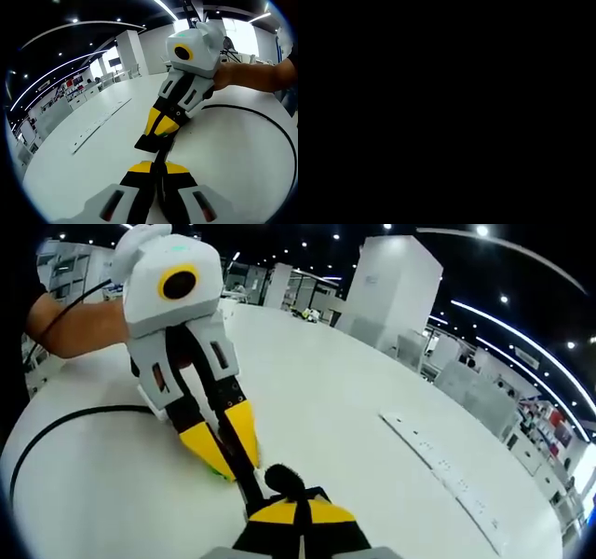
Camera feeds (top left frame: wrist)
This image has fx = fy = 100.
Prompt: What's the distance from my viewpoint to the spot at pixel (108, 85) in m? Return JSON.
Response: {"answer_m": 2.299}

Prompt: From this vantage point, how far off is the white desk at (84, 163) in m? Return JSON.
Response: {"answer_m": 0.151}

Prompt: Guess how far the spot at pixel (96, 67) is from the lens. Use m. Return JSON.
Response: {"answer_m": 5.459}

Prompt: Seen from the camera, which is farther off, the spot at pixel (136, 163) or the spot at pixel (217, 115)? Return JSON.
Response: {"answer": "spot at pixel (217, 115)"}

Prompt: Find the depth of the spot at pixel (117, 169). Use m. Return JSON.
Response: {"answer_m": 0.134}

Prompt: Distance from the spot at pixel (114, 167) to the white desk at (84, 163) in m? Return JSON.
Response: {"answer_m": 0.090}

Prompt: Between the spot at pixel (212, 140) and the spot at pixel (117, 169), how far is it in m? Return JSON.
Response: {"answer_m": 0.162}

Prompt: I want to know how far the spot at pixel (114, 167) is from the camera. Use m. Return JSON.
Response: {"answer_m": 0.138}

